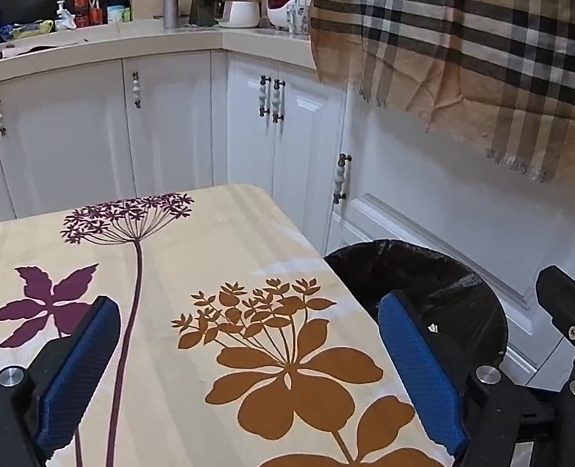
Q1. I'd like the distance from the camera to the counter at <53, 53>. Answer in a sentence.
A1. The image puts the counter at <53, 53> at a depth of 0.779 metres.

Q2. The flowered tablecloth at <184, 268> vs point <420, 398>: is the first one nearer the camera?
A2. No.

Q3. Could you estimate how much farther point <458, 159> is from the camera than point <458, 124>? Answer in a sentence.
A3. In this image, point <458, 159> is behind point <458, 124> by roughly 0.080 metres.

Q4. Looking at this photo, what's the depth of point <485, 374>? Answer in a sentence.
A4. The estimated depth of point <485, 374> from the camera is 0.075 metres.

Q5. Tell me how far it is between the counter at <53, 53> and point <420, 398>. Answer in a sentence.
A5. The Euclidean distance from the counter at <53, 53> to point <420, 398> measures 1.115 metres.

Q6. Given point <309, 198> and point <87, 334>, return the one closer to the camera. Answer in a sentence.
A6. When point <309, 198> and point <87, 334> are compared by distance to the camera, the closer is point <87, 334>.

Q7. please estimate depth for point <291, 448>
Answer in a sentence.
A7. Measured from the camera, point <291, 448> is 0.210 metres away.

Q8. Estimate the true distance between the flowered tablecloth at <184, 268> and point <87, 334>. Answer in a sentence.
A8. The estimated distance from point <87, 334> to the flowered tablecloth at <184, 268> is 0.265 metres.

